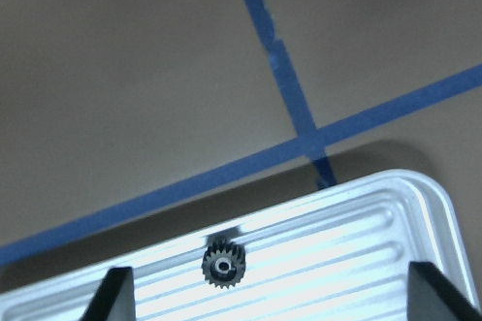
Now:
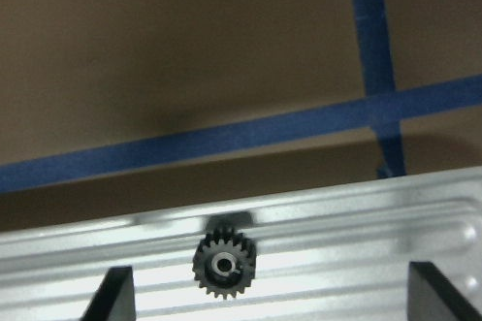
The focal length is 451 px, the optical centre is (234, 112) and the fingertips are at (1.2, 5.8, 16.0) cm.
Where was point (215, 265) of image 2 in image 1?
[217, 267]
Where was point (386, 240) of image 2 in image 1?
[333, 228]
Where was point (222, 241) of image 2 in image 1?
[218, 250]
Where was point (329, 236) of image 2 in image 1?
[293, 233]
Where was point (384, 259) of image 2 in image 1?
[334, 241]
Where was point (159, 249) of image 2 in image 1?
[177, 263]
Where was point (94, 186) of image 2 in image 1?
[124, 229]
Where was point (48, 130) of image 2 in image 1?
[85, 196]
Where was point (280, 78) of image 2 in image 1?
[237, 134]
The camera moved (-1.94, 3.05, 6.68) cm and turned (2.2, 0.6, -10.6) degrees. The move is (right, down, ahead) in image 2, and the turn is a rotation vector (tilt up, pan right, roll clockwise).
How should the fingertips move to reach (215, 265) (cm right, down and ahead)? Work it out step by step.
Match in image 1: (217, 267)
Lens distortion: small
With the camera's turn undone = (217, 267) rotated by (-2.2, -0.6, 10.6) degrees = (182, 280)
Disparity in x = 182 - 215 = -33 px
Pixels from centre = 182 - 234 = -52 px
Depth = (focal length * move right - pixels from centre * move ahead) / disparity = (451 * (-1.94) - (-52) * 6.68) / (-33) = (-874.94 - (-347.36)) / (-33) = -527.58 / (-33) = 16.0 cm
Right of the camera = (x - centre x) * depth / focal length = (215 - 234) * 16.0 / 451 = -0.7 cm
Down from the camera = (y - centre y) * depth / focal length = (265 - 112) * 16.0 / 451 = 5.4 cm
Offset = (right, down, depth) - fingertips = (-0.7, 5.4, 16.0) - (1.2, 5.8, 16.0) = (-1.9, -0.4, 0.0) cm
Would the fingertips close on that exact spot? yes
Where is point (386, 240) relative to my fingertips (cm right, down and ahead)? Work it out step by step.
Match in image 1: (333, 228)
Lens distortion: small
With the camera's turn undone = (333, 228) rotated by (-2.2, -0.6, 10.6) degrees = (304, 262)
Disparity in x = 304 - 386 = -82 px
Pixels from centre = 304 - 234 = 70 px
Depth = (focal length * move right - pixels from centre * move ahead) / disparity = (451 * (-1.94) - 70 * 6.68) / (-82) = (-874.94 - 467.6) / (-82) = -1342.54 / (-82) = 16.4 cm
Right of the camera = (x - centre x) * depth / focal length = (386 - 234) * 16.4 / 451 = 5.5 cm
Down from the camera = (y - centre y) * depth / focal length = (240 - 112) * 16.4 / 451 = 4.7 cm
Offset = (right, down, depth) - fingertips = (5.5, 4.7, 16.4) - (1.2, 5.8, 16.0) = (4.3, -1.1, 0.4) cm
Would the fingertips close on that exact spot? maybe
